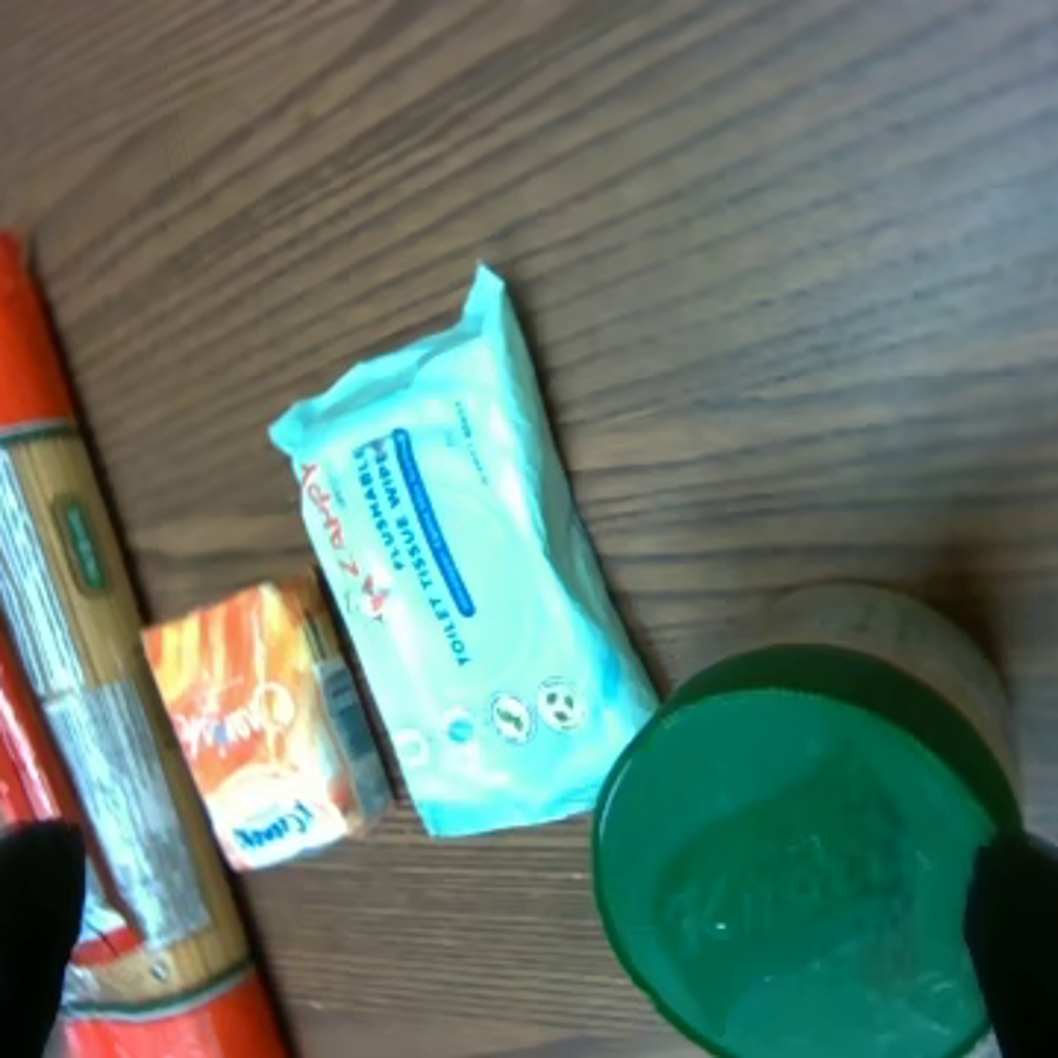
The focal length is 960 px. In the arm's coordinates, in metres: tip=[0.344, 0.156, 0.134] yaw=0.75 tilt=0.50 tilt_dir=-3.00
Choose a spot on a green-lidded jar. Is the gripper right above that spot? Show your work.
Green-lidded jar: at (815, 783)
Going straight down, the gripper lands at: (685, 699)
Offset right in the image ~ 0.020 m
Offset up in the image ~ -0.011 m
Image right, in the arm's axes = (cos(yaw), sin(yaw)) = (cos(0.75), sin(0.75)) = (0.732, 0.682)
Image up, in the arm's axes = (-sin(yaw), cos(yaw)) = (-0.682, 0.732)
Move = offset right * image right + offset up * image up = 0.020 * (0.732, 0.682) + (-0.011) * (-0.682, 0.732) = (0.022, 0.006) m
New position = tip + move = (0.344, 0.156) + (0.022, 0.006) = (0.366, 0.162) m
Distance to move = sqrt(0.022**2 + 0.006**2) = 0.023 m
Lined up (within 0.02 m)? 0.023 >= 0.02, so no
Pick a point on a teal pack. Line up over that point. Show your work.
Teal pack: at (515, 695)
Going straight down, the gripper lands at: (685, 699)
Offset right in the image ~ -0.059 m
Offset up in the image ~ -0.028 m
Image right, in the arm's axes = (cos(yaw), sin(yaw)) = (cos(0.75), sin(0.75)) = (0.732, 0.682)
Image up, in the arm's axes = (-sin(yaw), cos(yaw)) = (-0.682, 0.732)
Move = offset right * image right + offset up * image up = -0.059 * (0.732, 0.682) + (-0.028) * (-0.682, 0.732) = (-0.024, -0.061) m
New position = tip + move = (0.344, 0.156) + (-0.024, -0.061) = (0.320, 0.095) m
Distance to move = sqrt((-0.024)**2 + (-0.061)**2) = 0.066 m
Lined up already (within 0.02 m)? 0.066 >= 0.02, so no
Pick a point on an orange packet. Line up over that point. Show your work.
Orange packet: at (254, 674)
Going straight down, the gripper lands at: (685, 699)
Offset right in the image ~ -0.136 m
Offset up in the image ~ -0.032 m (measured in the arm's xy plane; from this camera angle, the point appears above the landing spot)
Image right, in the arm's axes = (cos(yaw), sin(yaw)) = (cos(0.75), sin(0.75)) = (0.732, 0.682)
Image up, in the arm's axes = (-sin(yaw), cos(yaw)) = (-0.682, 0.732)
Move = offset right * image right + offset up * image up = -0.136 * (0.732, 0.682) + (-0.032) * (-0.682, 0.732) = (-0.078, -0.116) m
New position = tip + move = (0.344, 0.156) + (-0.078, -0.116) = (0.266, 0.040) m
Distance to move = sqrt((-0.078)**2 + (-0.116)**2) = 0.140 m
Lined up already (within 0.02 m)? 0.140 >= 0.02, so no
